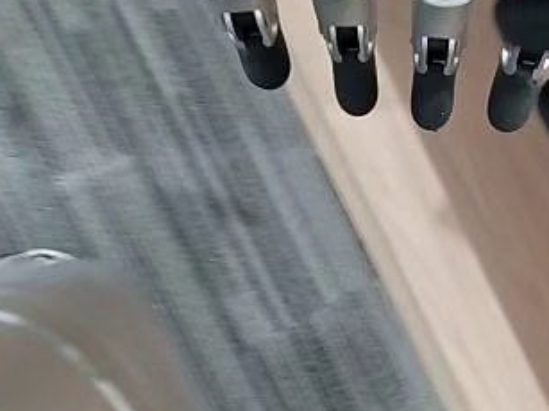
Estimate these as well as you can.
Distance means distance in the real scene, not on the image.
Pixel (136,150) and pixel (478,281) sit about 41.5 centimetres from each other.
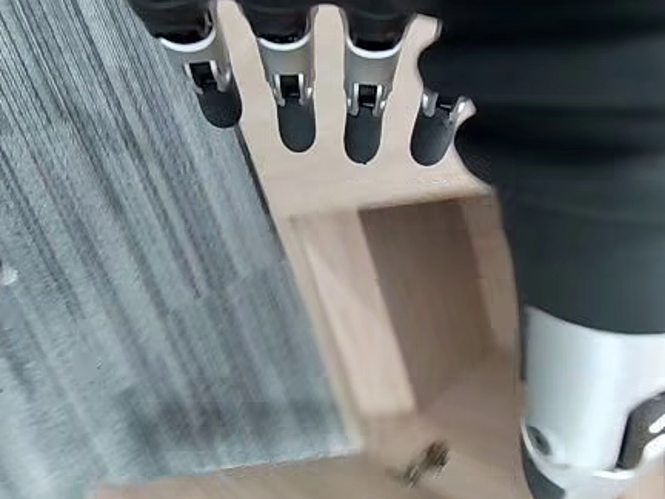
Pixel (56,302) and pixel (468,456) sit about 54.9 centimetres from each other.
